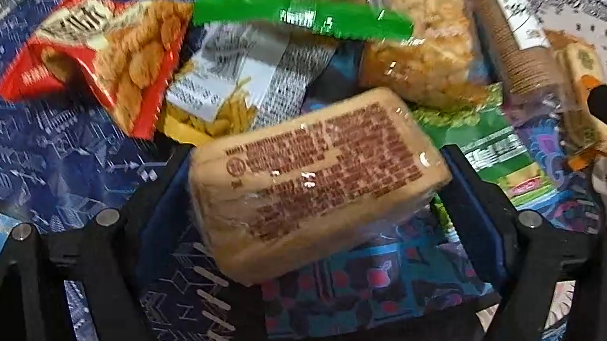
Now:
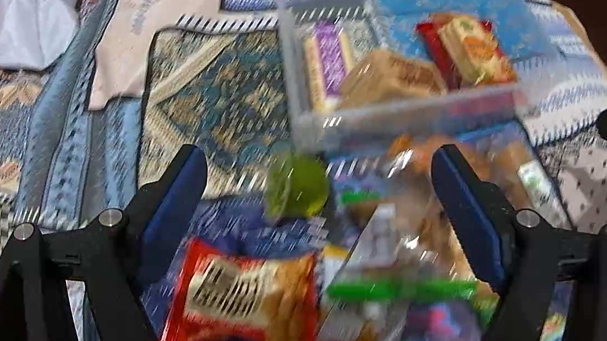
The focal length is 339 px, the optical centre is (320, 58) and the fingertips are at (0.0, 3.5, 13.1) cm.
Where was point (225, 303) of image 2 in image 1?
[75, 30]
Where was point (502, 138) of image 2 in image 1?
out of view
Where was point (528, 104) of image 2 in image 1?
out of view
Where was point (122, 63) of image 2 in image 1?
out of view
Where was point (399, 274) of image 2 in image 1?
out of view
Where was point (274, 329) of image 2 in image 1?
[110, 55]
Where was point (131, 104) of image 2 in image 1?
out of view
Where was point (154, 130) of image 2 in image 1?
out of view
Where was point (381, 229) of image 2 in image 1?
out of view
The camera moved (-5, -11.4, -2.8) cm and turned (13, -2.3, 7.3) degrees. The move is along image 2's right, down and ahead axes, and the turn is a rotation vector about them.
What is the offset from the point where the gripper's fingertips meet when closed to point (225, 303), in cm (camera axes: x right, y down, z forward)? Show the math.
Same point in image 1: (75, 30)
Lens distortion: too large to triangulate
Depth by eye ≈ 15.6 cm
Right of the camera ≈ -5.6 cm
Down from the camera ≈ 14.4 cm
Offset = (right, down, depth) − fingertips = (-5.6, 14.4, 15.6) − (0.0, 3.5, 13.1) = (-5.6, 10.9, 2.5) cm
If I closed now, would that point be between the fingertips? no
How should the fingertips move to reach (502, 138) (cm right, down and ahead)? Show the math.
Same point in image 1: out of view, so can't triangulate
Depth by eye ≈ 27.9 cm
Right of the camera ≈ 17.1 cm
Down from the camera ≈ 7.5 cm
Offset = (right, down, depth) − fingertips = (17.1, 7.5, 27.9) − (0.0, 3.5, 13.1) = (17.1, 4.0, 14.8) cm
If I closed now, would that point be between the fingertips? no
